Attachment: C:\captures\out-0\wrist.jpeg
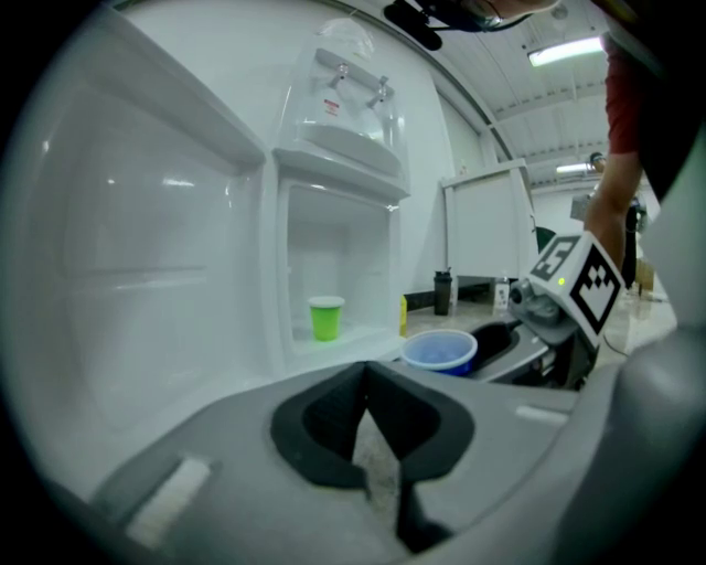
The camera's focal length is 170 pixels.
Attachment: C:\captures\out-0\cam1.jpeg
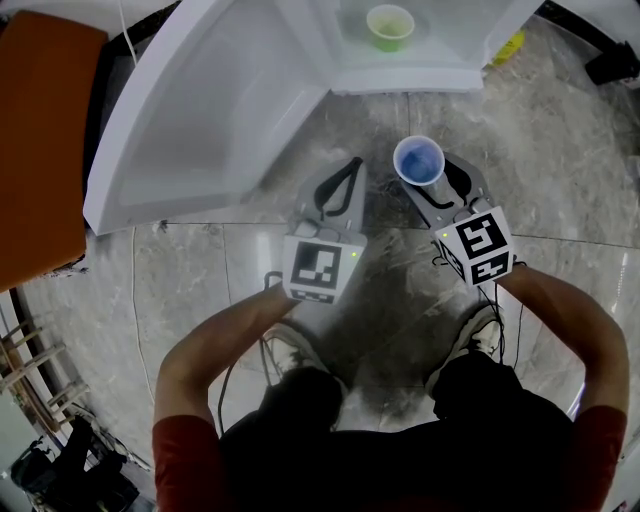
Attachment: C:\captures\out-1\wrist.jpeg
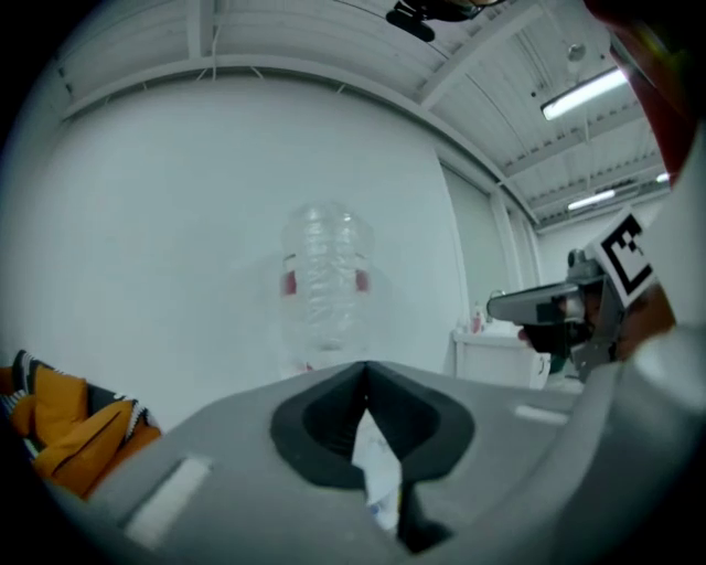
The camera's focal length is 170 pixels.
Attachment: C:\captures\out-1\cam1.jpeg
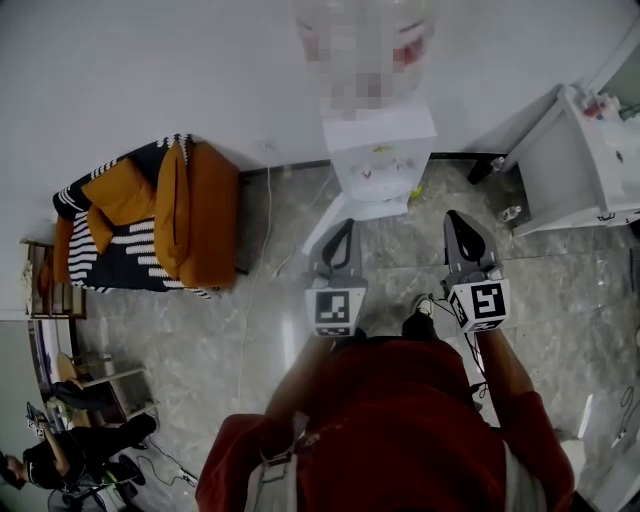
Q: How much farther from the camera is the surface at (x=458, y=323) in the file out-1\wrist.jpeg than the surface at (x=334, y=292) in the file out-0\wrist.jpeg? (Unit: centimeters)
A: 56.8 cm
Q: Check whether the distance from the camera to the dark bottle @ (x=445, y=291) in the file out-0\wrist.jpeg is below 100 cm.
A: yes
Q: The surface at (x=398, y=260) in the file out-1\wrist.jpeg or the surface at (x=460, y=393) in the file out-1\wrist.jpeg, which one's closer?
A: the surface at (x=460, y=393) in the file out-1\wrist.jpeg
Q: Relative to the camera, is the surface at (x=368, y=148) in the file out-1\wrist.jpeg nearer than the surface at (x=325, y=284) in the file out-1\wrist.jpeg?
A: no
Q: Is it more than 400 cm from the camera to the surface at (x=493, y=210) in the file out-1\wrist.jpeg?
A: no
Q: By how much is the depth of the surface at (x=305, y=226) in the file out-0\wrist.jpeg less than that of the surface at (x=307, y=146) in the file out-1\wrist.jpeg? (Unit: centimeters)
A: 34.2 cm
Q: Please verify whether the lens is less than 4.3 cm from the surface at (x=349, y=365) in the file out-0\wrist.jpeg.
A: no
